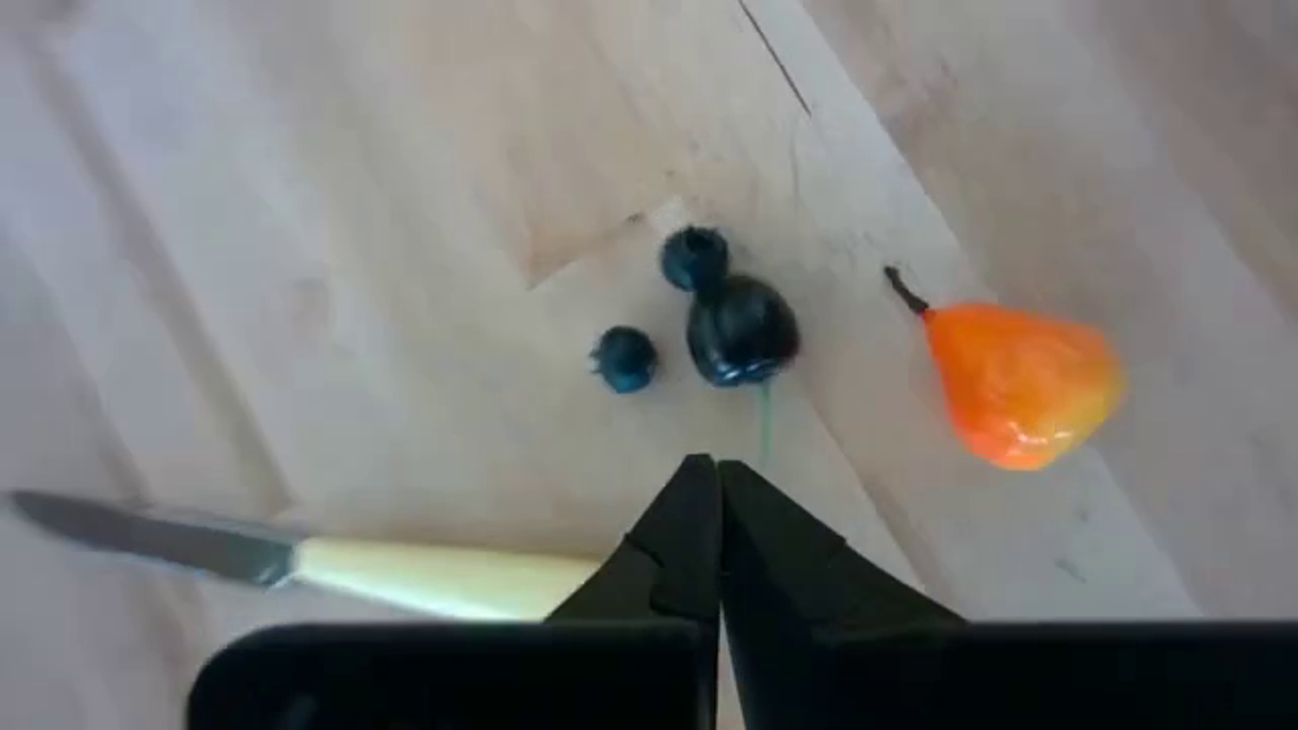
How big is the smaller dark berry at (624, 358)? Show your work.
Actual span: about 1.5 cm
Edges: (602, 336), (648, 381)
Apparent span = sqrt((648 - 602)^2 + (381 - 336)^2) = 64 px
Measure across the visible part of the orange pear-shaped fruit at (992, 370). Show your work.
Actual span: about 2.8 cm
Edges: (968, 448), (1011, 309)
Apparent span = sqrt((1011 - 968)^2 + (448 - 309)^2) = 145 px
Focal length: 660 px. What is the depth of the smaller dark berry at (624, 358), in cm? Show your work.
Depth = focal length * actual span / apparent span = 660 * 1.5 / 64 = 15.5 cm
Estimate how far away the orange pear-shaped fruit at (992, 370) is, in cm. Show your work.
Depth = focal length * actual span / apparent span = 660 * 2.8 / 145 = 12.7 cm
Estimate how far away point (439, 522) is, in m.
0.168
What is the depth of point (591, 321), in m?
0.160
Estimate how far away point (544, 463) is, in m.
0.162
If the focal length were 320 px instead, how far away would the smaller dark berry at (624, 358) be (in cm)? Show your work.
Depth = focal length * actual span / apparent span = 320 * 1.5 / 64 = 7.5 cm
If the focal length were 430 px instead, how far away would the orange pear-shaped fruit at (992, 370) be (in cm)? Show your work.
Depth = focal length * actual span / apparent span = 430 * 2.8 / 145 = 8.3 cm
